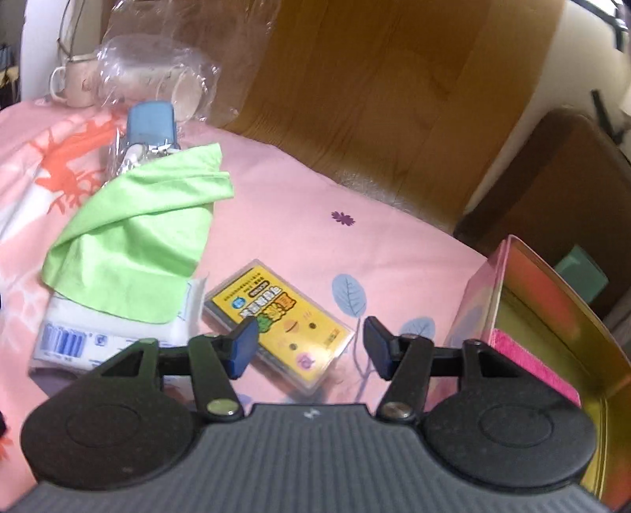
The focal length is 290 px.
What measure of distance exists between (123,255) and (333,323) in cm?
14.5

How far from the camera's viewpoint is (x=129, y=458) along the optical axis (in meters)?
0.036

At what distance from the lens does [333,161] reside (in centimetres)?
40.7

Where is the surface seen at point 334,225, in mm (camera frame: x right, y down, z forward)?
(25, -27, 294)

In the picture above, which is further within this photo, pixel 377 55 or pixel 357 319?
pixel 377 55

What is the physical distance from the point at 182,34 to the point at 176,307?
42.9 centimetres

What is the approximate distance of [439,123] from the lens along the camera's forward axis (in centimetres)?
32.0

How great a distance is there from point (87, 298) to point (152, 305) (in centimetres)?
4.3

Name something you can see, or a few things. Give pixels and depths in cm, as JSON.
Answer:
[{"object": "green cloth", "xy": [138, 233], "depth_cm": 16.9}, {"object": "tissue pack", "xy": [75, 336], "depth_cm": 11.9}]

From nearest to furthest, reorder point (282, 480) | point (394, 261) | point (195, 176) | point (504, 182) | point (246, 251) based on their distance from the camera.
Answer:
point (282, 480) → point (195, 176) → point (246, 251) → point (394, 261) → point (504, 182)

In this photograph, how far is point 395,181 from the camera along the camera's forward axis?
0.395 m

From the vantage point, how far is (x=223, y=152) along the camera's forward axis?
32.8 centimetres

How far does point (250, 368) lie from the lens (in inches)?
6.36

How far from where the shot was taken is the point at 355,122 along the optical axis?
1.192 feet

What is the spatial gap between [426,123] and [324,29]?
0.587 feet

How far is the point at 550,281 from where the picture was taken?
0.255 m

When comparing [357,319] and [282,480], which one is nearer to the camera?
[282,480]

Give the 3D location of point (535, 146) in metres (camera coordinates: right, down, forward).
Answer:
(0.286, -0.135, 0.273)
